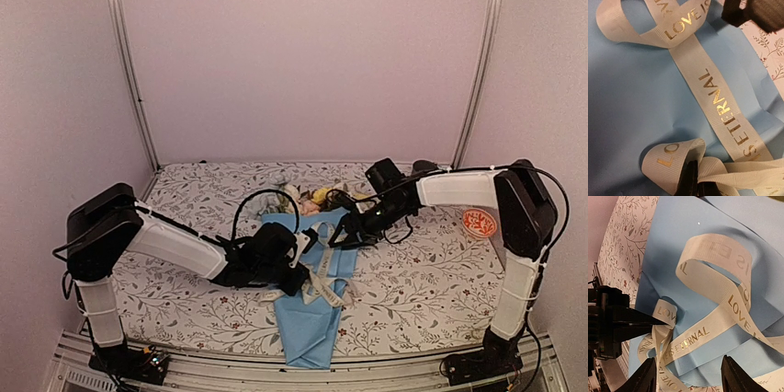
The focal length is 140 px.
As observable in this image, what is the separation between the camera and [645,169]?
7.4 centimetres

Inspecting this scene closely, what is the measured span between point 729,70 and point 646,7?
9.4cm

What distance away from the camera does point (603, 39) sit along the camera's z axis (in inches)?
3.89

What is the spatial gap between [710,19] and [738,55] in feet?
0.151

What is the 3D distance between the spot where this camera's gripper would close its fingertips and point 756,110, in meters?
0.062

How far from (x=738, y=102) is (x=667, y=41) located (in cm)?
7.1

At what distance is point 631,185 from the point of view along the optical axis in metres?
0.075

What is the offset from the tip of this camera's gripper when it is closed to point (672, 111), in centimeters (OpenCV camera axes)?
(-1.7, -4.1, 0.2)

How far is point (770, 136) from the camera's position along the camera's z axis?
3.35 inches

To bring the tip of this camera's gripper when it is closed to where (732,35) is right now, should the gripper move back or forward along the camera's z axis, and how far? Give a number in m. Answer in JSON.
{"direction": "forward", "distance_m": 0.023}

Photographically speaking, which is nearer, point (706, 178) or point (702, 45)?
point (706, 178)

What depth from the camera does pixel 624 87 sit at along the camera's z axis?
9.1 cm

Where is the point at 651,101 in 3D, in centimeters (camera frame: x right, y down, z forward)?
(-2.4, 0.3, 9.4)

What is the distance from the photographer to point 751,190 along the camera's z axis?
0.077 m

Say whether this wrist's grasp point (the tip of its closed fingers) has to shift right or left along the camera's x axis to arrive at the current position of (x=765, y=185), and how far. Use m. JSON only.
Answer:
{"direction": "right", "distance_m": 0.045}

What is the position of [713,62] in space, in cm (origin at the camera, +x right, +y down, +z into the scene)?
(2.1, -2.7, 10.3)

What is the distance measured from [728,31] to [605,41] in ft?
0.366

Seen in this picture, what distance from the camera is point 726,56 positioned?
10.7 cm

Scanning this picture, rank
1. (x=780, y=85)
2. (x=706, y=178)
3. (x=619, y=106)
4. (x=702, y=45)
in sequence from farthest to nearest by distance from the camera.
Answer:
(x=780, y=85) > (x=702, y=45) > (x=619, y=106) > (x=706, y=178)

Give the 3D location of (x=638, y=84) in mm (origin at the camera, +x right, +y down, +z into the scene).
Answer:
(-33, -9, 94)

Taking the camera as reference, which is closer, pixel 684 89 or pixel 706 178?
pixel 706 178

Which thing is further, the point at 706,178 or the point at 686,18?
the point at 686,18

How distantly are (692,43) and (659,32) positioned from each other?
29mm

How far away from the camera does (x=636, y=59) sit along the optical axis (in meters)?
0.098

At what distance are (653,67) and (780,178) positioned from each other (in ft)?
0.398

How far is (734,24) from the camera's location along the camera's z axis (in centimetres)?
8.5

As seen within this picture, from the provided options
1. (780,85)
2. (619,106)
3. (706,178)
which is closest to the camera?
(706,178)
